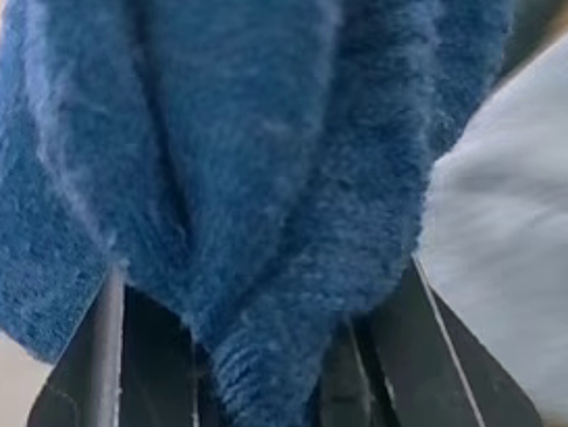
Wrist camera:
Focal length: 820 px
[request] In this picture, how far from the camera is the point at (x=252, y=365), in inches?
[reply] 2.5 in.
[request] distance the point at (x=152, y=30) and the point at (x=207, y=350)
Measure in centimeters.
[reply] 2.6 cm.
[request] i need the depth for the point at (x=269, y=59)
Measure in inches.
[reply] 2.5 in.
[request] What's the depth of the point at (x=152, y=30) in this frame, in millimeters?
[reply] 66 mm.
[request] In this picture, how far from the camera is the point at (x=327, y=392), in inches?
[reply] 2.5 in.
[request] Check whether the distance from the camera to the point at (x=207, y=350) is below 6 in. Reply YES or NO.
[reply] YES.
